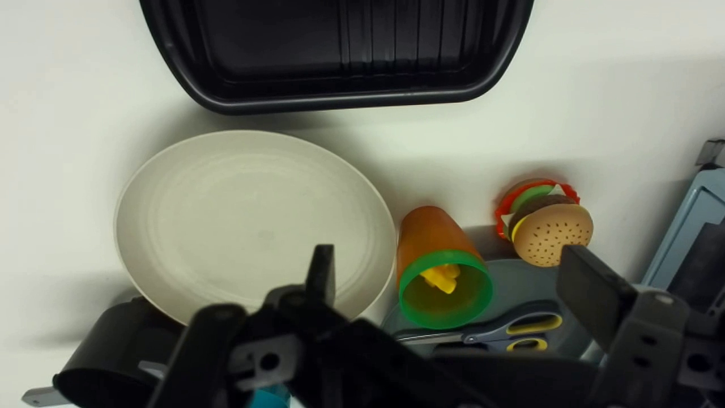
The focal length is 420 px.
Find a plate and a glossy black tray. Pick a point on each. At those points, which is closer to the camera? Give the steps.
Plate: at (250, 215), depth ≈ 39.2 cm
Glossy black tray: at (340, 51), depth ≈ 31.4 cm
Comparison: 31.4 < 39.2
Closer to the camera: glossy black tray
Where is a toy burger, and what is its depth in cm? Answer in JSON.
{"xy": [547, 226], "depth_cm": 35.1}
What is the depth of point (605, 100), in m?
0.35
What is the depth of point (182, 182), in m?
0.36
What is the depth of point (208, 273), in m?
0.43
